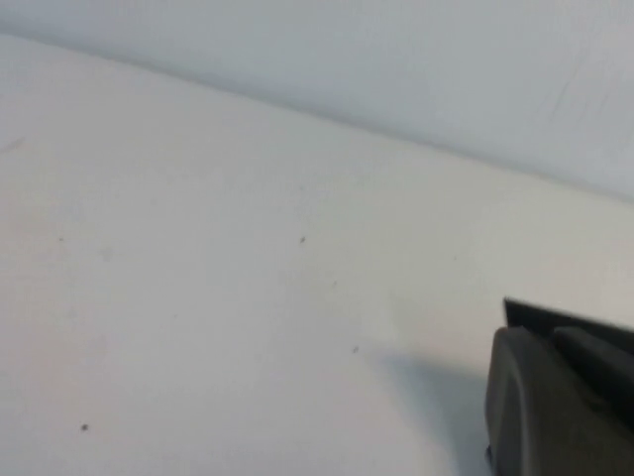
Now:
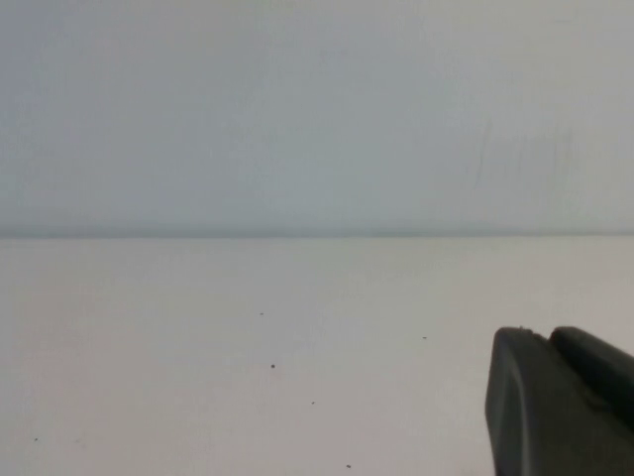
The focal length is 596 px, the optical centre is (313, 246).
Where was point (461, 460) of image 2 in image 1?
[482, 347]
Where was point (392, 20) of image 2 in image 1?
out of view
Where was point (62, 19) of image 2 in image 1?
out of view
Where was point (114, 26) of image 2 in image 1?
out of view
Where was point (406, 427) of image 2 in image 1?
[433, 305]
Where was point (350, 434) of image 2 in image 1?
[377, 297]
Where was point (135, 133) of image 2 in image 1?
out of view
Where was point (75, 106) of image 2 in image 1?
out of view
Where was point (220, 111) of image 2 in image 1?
out of view
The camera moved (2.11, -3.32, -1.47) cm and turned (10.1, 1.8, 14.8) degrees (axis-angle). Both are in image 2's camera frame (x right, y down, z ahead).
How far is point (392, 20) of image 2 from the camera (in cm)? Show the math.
In image 1: out of view, so can't triangulate
Estimated depth ≈ 64.7 cm
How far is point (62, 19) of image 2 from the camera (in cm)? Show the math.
In image 1: out of view, so can't triangulate
Estimated depth ≈ 63.6 cm
